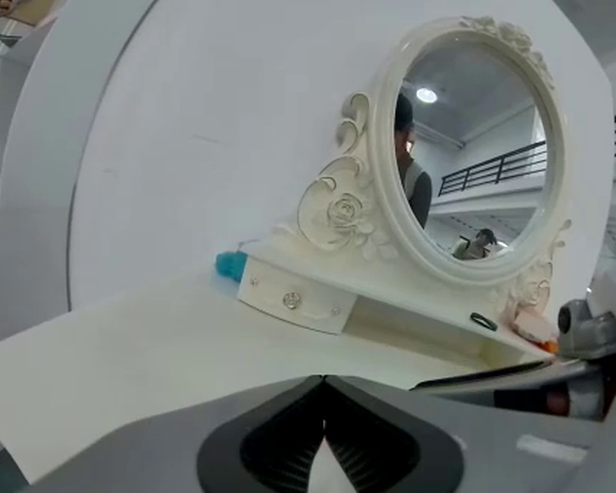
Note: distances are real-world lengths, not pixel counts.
Straight-line distance, the spot at pixel x=517, y=251 to the spot at pixel x=263, y=322: 55.2 cm.
Measured from the camera, the spot at pixel x=453, y=160 is 497.4 cm away.
In this image, the depth of the spot at pixel x=188, y=215 is roughly 46.0 cm.
From where the picture was taken, the spot at pixel x=463, y=133 is about 419.9 cm away.
The image puts the spot at pixel x=517, y=251 at a depth of 37.2 cm.
The image puts the spot at pixel x=290, y=169 at a depth of 41.8 cm.
The image puts the spot at pixel x=263, y=322 at a depth of 28.7 cm.
Relative to the camera, the spot at pixel x=228, y=172 sits at a depth of 44.2 cm.
